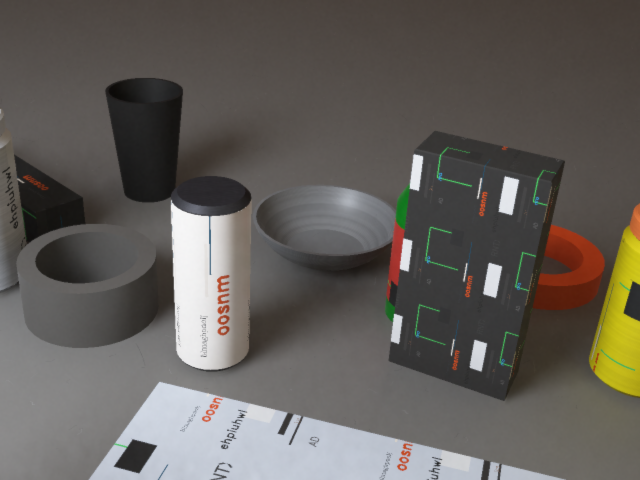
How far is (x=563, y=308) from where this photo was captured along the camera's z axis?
686 mm

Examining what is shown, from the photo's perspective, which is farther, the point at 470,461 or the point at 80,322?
the point at 80,322

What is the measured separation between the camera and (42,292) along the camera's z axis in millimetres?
587

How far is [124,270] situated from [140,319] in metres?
0.07

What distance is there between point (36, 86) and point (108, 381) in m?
0.62

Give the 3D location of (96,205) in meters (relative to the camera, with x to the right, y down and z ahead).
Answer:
(-0.217, -0.034, 0.799)

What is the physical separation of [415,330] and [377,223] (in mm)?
189

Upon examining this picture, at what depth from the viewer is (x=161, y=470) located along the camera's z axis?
0.51 metres

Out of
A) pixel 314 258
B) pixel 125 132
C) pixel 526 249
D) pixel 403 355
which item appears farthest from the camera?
pixel 125 132

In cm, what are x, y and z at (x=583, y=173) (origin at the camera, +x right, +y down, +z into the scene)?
(29.8, -7.5, 93.0)

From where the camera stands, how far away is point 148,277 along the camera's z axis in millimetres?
618

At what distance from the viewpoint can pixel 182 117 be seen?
1008 mm

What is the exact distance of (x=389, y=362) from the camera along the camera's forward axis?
612 millimetres

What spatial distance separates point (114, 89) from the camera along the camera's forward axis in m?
0.79

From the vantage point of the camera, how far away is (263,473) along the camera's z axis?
509 millimetres

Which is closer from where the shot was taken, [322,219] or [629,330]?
[629,330]

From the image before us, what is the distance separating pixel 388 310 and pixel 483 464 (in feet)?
0.55
